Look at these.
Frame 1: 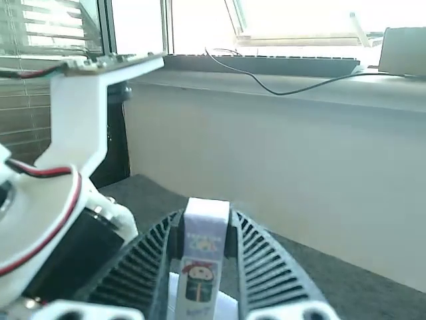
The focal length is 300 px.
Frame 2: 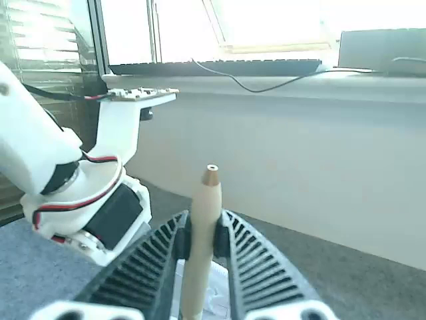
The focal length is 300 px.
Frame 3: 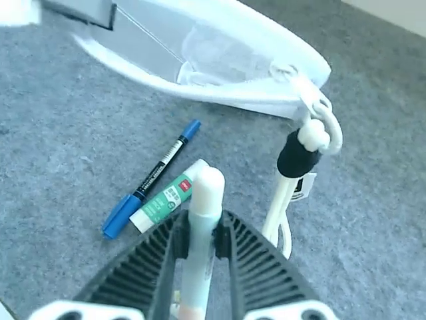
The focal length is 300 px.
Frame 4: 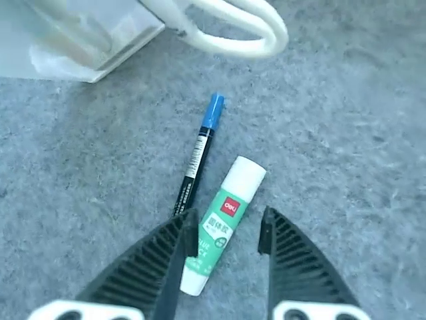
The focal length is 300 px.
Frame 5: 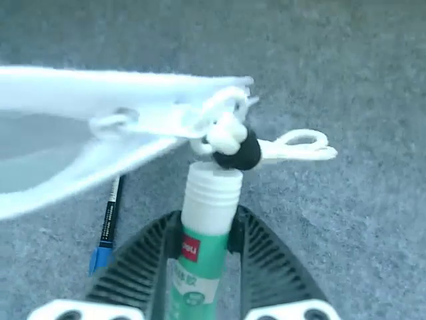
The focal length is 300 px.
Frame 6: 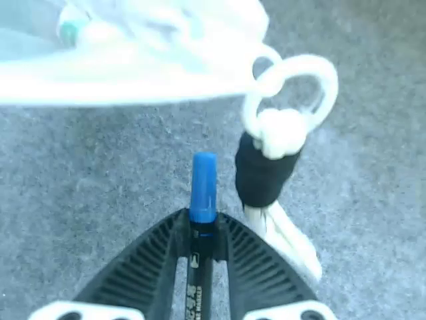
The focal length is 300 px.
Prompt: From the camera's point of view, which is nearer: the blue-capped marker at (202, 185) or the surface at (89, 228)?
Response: The blue-capped marker at (202, 185)

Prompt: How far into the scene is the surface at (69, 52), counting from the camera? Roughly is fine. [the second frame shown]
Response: 59 cm

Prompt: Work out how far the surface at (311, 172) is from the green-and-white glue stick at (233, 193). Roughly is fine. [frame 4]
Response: 5 cm

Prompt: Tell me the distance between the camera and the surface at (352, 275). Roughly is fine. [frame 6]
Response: 23 cm

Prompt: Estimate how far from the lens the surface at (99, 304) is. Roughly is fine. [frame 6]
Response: 8 cm

